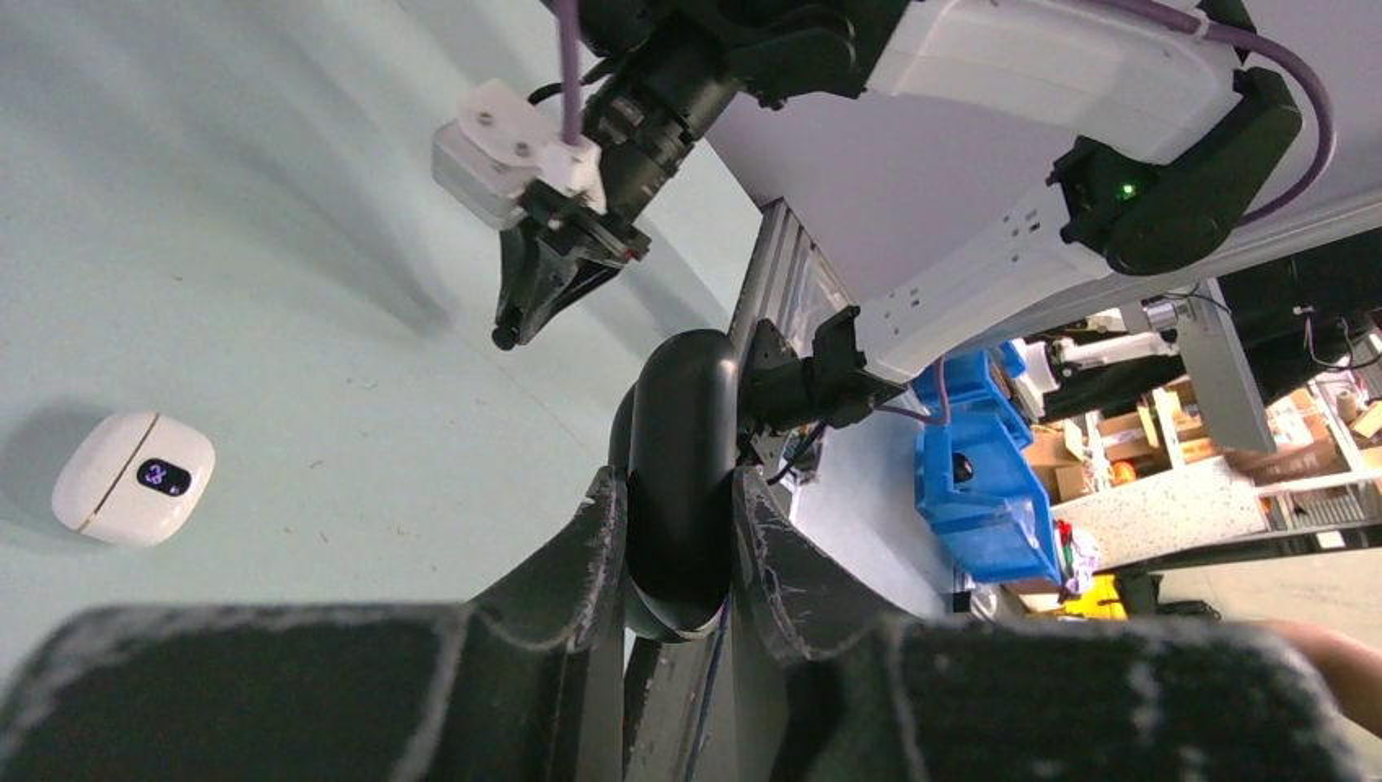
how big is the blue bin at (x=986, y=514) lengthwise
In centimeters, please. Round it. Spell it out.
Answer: thirty-one centimetres
